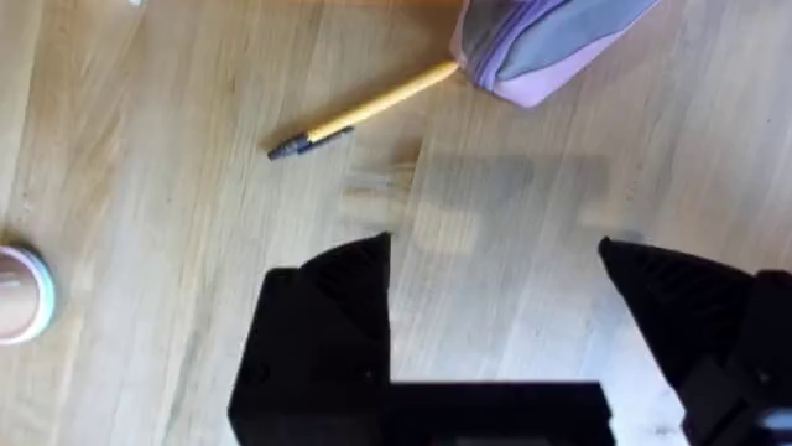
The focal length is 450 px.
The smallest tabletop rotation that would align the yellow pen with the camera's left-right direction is 24 deg.
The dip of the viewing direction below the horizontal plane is 80 deg.
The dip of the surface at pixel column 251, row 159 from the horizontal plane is 0 deg.
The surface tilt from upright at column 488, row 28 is 39 deg.
